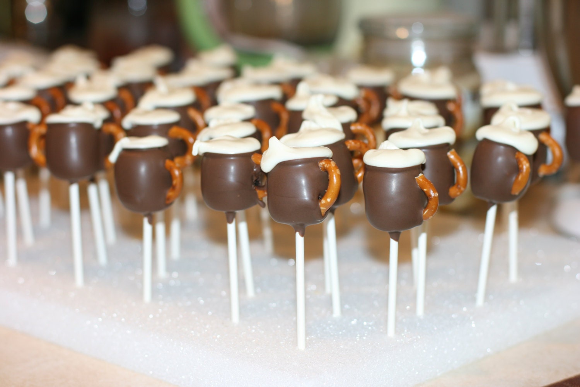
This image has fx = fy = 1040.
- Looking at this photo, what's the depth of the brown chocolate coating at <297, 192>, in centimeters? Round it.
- It's roughly 59 cm from the lens.
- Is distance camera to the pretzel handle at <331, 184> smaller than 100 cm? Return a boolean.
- True
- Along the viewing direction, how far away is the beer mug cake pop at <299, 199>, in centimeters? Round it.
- 60 cm or so.
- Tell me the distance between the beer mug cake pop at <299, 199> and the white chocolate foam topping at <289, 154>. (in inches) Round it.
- Best guess: 1 in.
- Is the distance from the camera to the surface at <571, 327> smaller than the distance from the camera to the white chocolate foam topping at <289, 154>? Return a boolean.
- False
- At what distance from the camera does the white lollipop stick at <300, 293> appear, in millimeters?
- The white lollipop stick at <300, 293> sits about 626 mm away.
